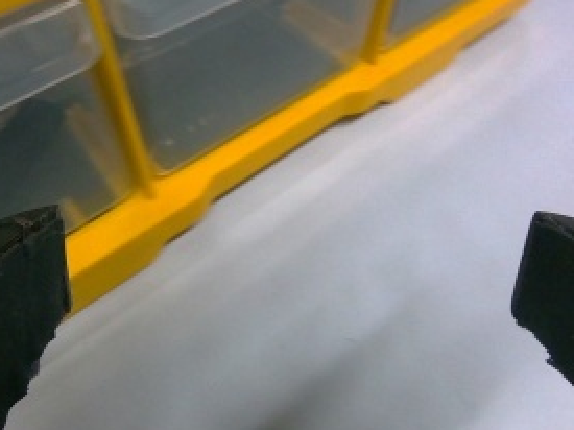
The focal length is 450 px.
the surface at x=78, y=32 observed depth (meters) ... 0.098
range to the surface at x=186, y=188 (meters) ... 0.167
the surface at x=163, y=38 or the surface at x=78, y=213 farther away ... surface at x=78, y=213
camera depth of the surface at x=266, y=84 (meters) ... 0.173
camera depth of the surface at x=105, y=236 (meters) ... 0.153
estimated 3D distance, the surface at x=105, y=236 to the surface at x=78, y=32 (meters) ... 0.075
